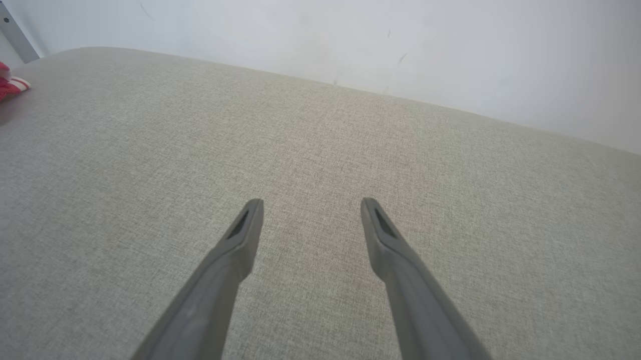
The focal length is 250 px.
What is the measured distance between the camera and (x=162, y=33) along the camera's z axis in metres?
0.539

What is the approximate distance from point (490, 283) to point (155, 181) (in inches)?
9.34

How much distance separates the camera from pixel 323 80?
502 millimetres

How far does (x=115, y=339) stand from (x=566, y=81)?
0.610 m

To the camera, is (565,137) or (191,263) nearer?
(191,263)

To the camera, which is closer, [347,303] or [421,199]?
[347,303]

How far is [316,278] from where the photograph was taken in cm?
14.3

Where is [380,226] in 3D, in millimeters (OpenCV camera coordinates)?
(22, 18, 89)

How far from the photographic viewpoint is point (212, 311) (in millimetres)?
60

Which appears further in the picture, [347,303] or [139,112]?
[139,112]

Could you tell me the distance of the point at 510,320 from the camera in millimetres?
133

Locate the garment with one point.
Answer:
(10, 84)

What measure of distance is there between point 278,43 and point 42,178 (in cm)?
41.8

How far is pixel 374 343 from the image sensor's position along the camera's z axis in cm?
12.4

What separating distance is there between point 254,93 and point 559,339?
324 mm

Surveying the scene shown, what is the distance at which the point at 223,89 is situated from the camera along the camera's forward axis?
28.9 cm

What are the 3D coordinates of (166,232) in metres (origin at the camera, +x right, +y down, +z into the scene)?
(-0.098, 0.035, 0.157)

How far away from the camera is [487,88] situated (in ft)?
1.370
